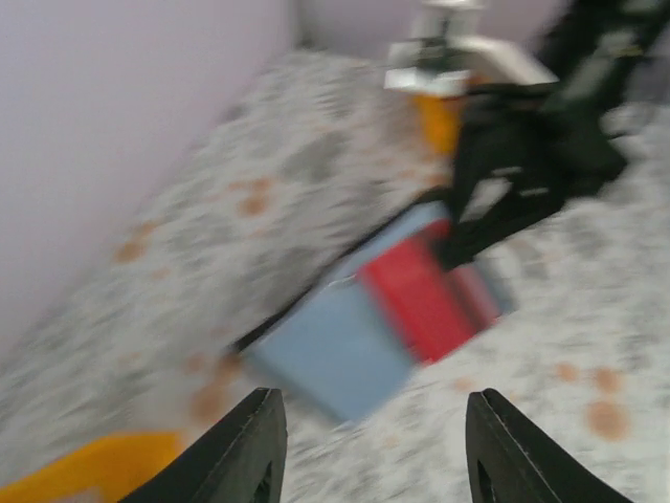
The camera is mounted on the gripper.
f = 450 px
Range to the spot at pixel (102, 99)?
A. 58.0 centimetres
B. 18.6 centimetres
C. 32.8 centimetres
A

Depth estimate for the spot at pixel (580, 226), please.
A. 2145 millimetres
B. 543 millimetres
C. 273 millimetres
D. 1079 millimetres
B

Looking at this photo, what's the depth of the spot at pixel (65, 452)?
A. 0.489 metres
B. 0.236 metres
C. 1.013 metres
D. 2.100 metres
A

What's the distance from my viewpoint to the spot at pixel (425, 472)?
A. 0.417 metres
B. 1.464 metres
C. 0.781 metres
A

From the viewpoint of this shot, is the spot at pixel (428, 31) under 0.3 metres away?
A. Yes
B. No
A

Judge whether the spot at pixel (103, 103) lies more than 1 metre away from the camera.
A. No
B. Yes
A

